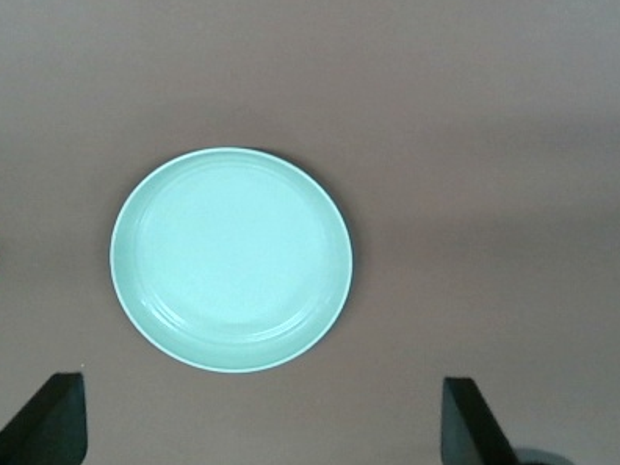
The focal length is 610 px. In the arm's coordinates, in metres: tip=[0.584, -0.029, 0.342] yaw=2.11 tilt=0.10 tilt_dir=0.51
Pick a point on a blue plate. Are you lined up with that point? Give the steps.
Blue plate: at (230, 245)
Spot straight below the gripper: (292, 152)
Gap right in the image: about -0.053 m
Gap up in the image: about -0.079 m
Image right, in the arm's axes = (cos(yaw), sin(yaw)) = (cos(2.11), sin(2.11)) = (-0.513, 0.858)
Image up, in the arm's axes = (-sin(yaw), cos(yaw)) = (-0.858, -0.513)
Move = gap right * image right + gap up * image up = -0.053 * (-0.513, 0.858) + (-0.079) * (-0.858, -0.513) = (0.095, -0.005) m
New position = tip + move = (0.584, -0.029) + (0.095, -0.005) = (0.679, -0.034) m
Length of the move = sqrt(0.095^2 + (-0.005)^2) = 0.095 m
Lined up (within 0.02 m)? 0.095 >= 0.02, so no
